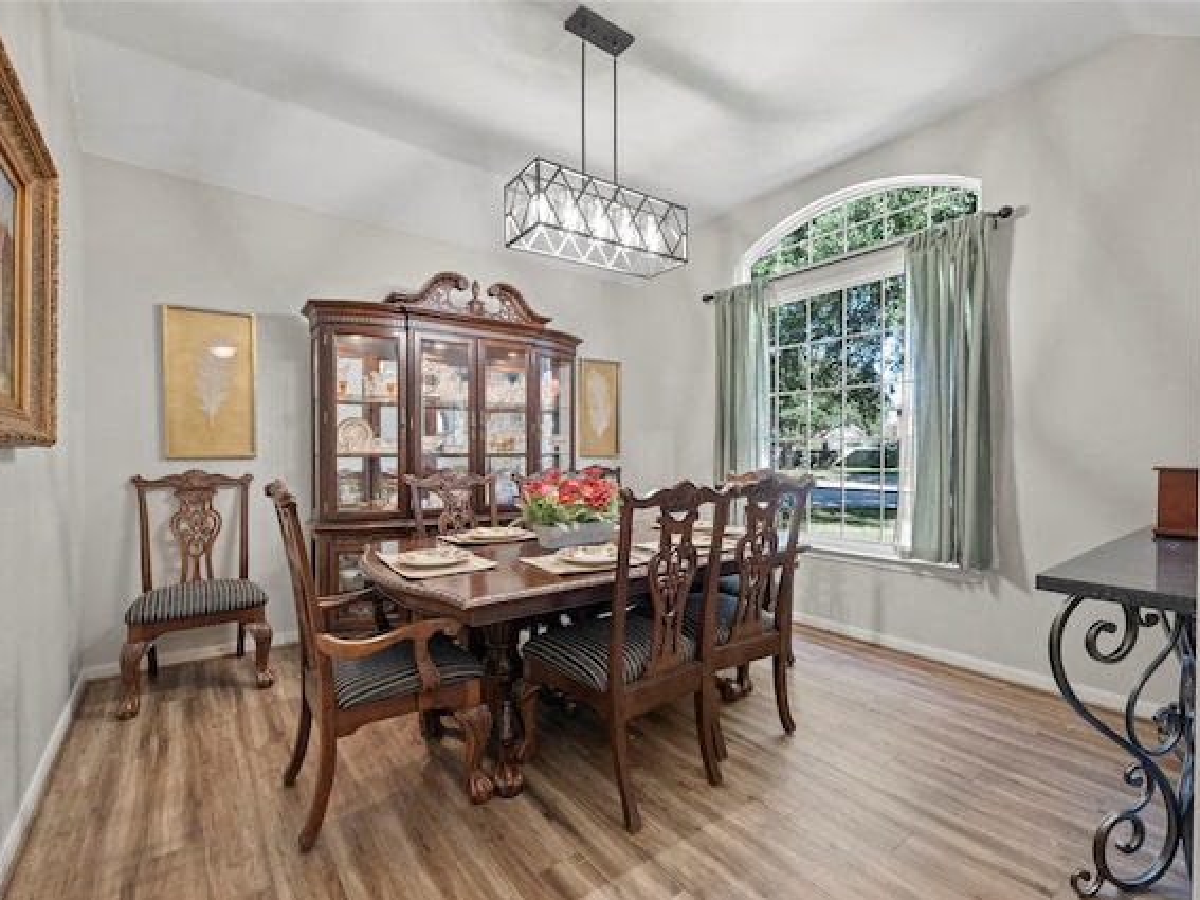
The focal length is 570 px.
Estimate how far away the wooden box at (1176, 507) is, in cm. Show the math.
Edge pixels: (1177, 466), (1176, 538)
Real size ~ 24.7 cm
Apparent size = sqrt((1177 - 1176)**2 + (538 - 466)**2) = 72 px
Depth = focal length * real size / apparent size = 570 * 24.7 / 72 = 195.5 cm
